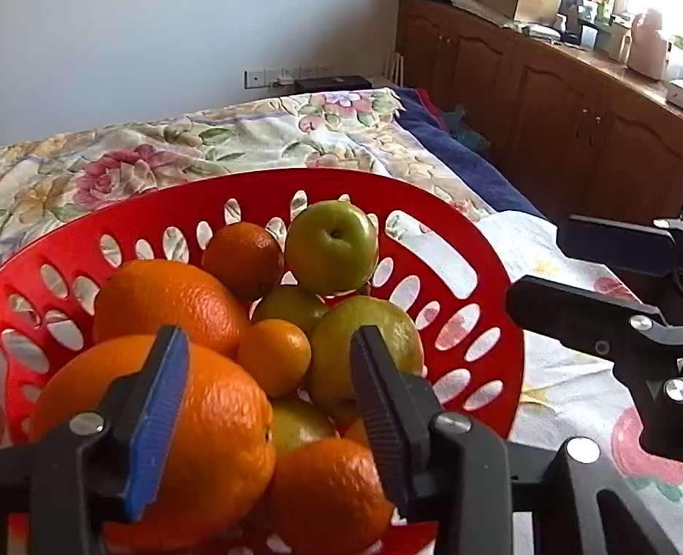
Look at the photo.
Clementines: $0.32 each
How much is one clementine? $0.32
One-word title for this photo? Fruit
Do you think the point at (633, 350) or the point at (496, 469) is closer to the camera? The point at (496, 469).
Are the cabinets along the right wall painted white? No, they're brown wood.
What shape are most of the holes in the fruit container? Oval
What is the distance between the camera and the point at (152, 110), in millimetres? 1715 millimetres.
